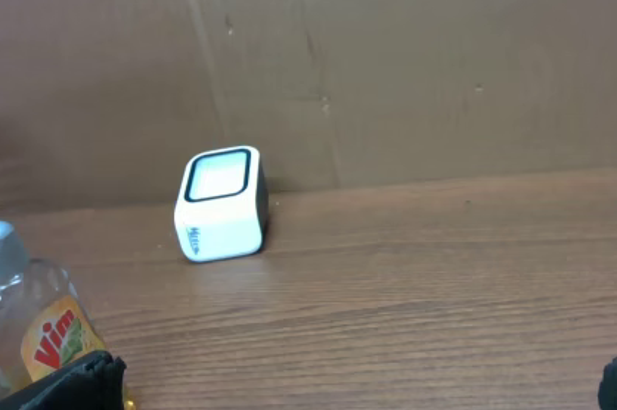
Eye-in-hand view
The side of the gripper that the bottle at x=25, y=322 is on is the left.
Counting only the direction the gripper points, the bottle at x=25, y=322 is ahead of the jaw tips by 0.142 m.
